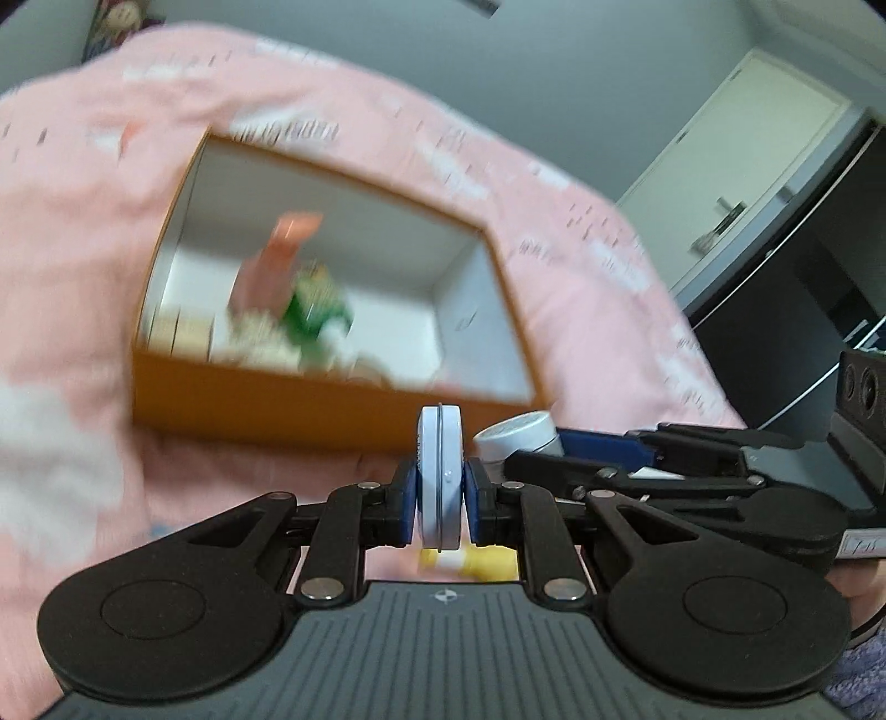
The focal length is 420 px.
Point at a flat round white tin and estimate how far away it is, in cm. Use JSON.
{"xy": [439, 471], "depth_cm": 13.8}
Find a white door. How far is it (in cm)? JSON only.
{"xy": [747, 155], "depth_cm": 165.2}
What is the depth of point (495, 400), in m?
0.285
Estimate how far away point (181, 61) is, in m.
0.513
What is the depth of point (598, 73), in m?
1.734
